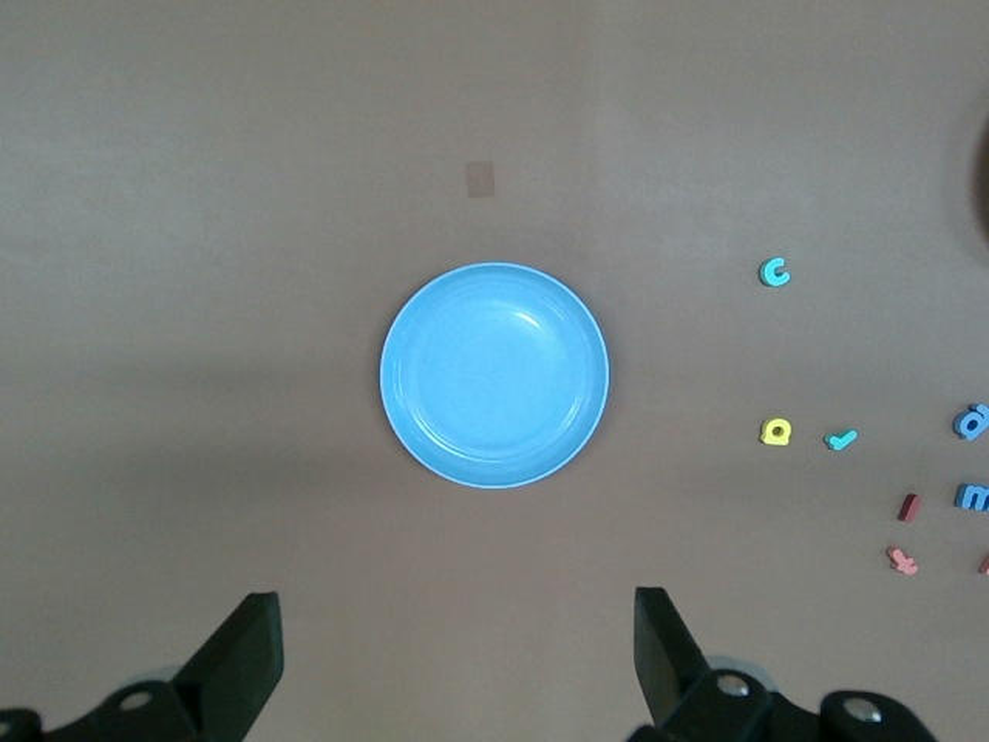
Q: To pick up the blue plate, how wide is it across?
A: 19.9 centimetres.
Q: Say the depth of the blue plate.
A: 53.8 centimetres.
